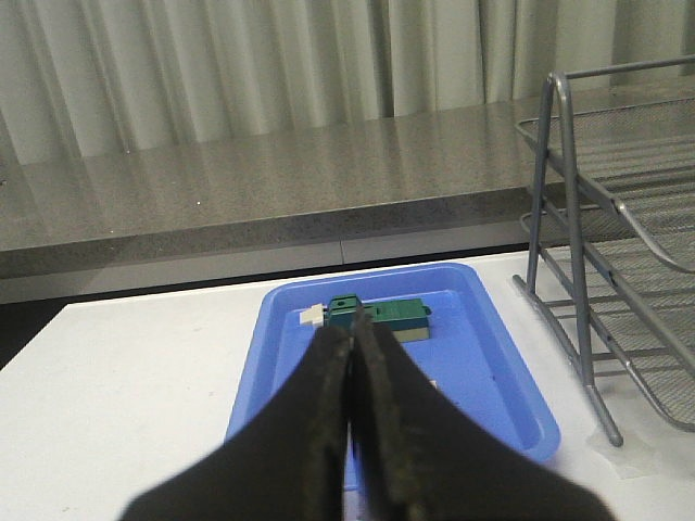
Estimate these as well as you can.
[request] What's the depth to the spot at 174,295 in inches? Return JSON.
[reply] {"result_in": 30.3}
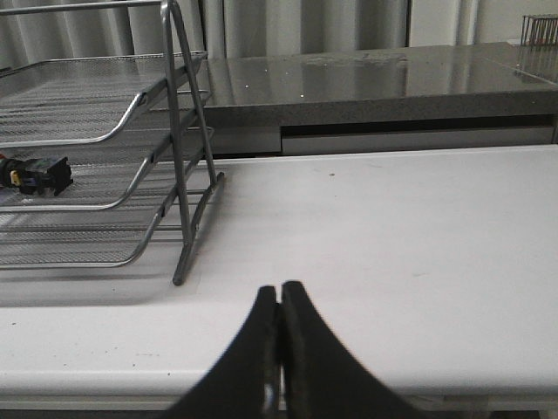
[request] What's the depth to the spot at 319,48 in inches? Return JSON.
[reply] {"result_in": 51.3}
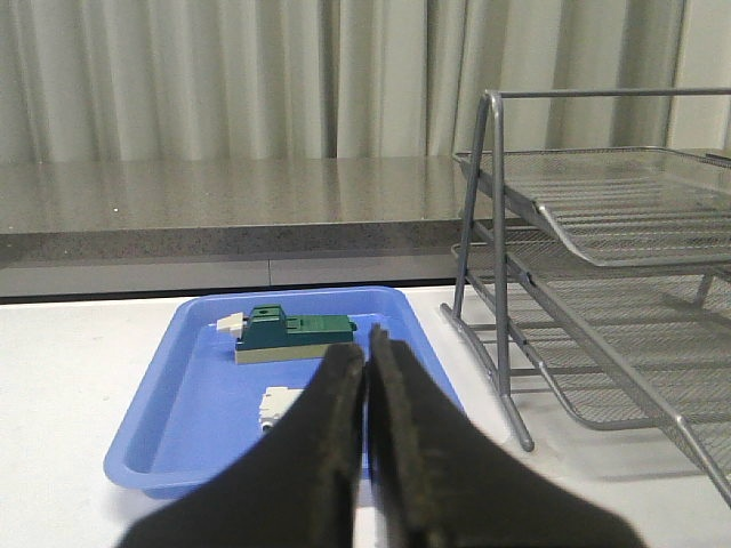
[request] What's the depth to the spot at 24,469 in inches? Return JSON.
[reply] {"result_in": 16.8}
